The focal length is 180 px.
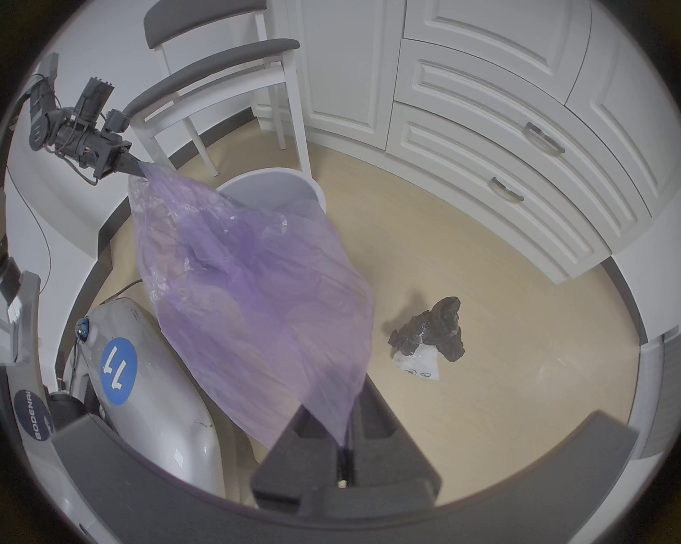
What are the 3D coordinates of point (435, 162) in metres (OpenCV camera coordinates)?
(0.294, -0.340, 0.475)

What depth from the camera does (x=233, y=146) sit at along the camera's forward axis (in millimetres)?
774

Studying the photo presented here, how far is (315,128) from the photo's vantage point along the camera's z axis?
2.134ft

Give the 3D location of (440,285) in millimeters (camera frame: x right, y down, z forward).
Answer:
(262, 34, 443)

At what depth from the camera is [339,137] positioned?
2.063 feet

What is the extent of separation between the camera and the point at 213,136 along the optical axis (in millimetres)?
800

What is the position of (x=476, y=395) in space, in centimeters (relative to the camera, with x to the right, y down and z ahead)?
(32.5, 29.2, 32.6)

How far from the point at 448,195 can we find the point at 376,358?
0.558 m

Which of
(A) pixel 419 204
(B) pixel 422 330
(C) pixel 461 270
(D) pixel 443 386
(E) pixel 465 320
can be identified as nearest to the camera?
(B) pixel 422 330

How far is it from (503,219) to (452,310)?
458 millimetres

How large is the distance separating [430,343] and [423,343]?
0.015 meters

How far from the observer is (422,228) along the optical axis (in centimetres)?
51.9

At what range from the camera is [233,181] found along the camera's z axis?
0.903 ft

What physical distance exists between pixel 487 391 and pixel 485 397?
16 millimetres

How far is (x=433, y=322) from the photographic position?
10.78 inches

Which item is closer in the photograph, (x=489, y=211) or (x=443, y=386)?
(x=443, y=386)

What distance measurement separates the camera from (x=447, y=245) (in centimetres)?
49.5

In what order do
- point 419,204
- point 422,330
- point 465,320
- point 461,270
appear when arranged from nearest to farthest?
point 422,330 < point 465,320 < point 461,270 < point 419,204

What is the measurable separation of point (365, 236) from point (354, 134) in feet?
1.329

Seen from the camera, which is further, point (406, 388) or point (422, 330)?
point (406, 388)

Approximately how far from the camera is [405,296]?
1.419 ft

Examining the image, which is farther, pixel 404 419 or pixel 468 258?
pixel 468 258

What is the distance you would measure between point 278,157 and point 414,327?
0.822 m
